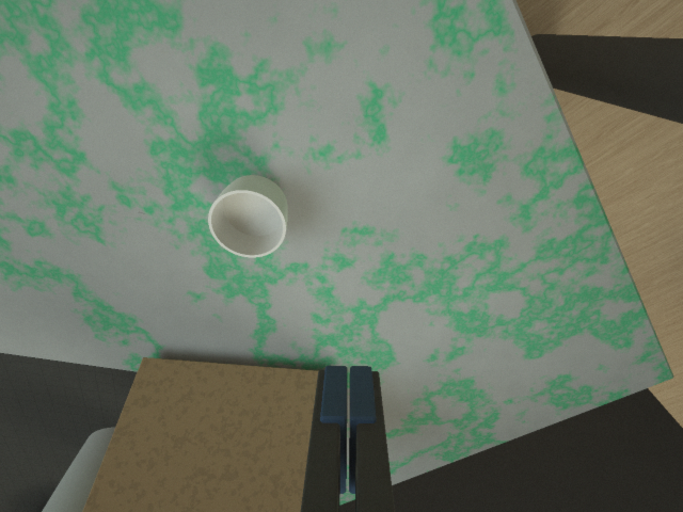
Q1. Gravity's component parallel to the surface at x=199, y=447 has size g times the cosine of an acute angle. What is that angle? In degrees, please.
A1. 18 deg

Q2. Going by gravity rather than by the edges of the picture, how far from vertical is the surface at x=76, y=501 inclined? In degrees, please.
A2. 1 deg

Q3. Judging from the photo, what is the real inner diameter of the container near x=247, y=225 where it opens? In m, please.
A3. 0.036 m

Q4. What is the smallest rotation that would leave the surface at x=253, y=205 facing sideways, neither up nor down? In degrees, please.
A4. 90 deg

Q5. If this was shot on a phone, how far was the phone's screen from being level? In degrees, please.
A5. 34 deg

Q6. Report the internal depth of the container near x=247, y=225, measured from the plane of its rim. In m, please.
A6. 0.019 m

